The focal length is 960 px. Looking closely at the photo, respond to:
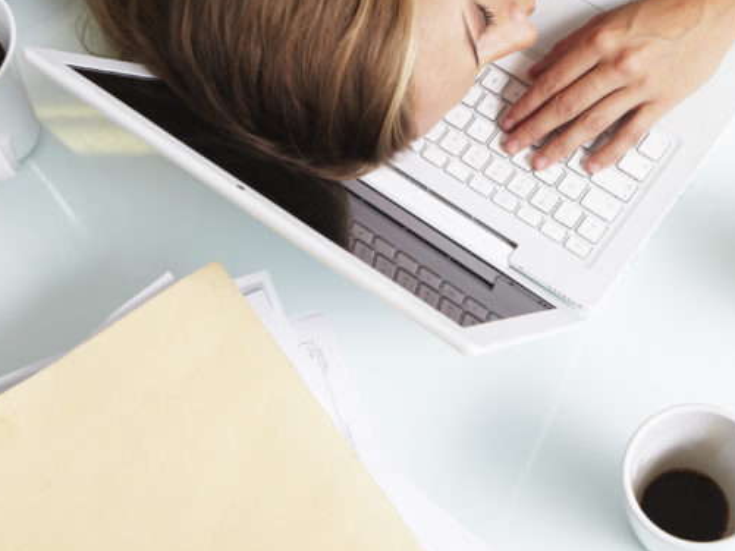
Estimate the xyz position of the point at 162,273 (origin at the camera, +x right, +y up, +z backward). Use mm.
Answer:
(-171, 3, -844)

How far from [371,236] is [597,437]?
237mm

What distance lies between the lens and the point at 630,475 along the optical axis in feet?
2.12

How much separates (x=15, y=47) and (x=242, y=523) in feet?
1.44

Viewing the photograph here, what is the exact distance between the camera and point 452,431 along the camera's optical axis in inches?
30.0

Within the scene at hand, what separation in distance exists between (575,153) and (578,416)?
8.5 inches

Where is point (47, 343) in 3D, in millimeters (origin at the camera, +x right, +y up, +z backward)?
(-260, -55, -836)

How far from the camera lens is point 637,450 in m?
0.65

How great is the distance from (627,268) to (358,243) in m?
0.23

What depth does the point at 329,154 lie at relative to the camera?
74cm

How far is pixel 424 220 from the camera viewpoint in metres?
0.77

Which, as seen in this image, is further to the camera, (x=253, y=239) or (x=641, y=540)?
(x=253, y=239)

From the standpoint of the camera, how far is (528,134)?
78cm

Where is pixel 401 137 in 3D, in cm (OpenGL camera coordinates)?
(3, 11, -74)

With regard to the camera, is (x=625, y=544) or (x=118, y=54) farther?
(x=118, y=54)

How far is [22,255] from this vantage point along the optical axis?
0.86 meters

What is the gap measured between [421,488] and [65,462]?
0.84 ft

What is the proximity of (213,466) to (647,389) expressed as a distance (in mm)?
334

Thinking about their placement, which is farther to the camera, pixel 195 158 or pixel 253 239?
pixel 253 239

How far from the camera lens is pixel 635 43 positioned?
2.59 feet

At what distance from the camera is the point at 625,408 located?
74cm
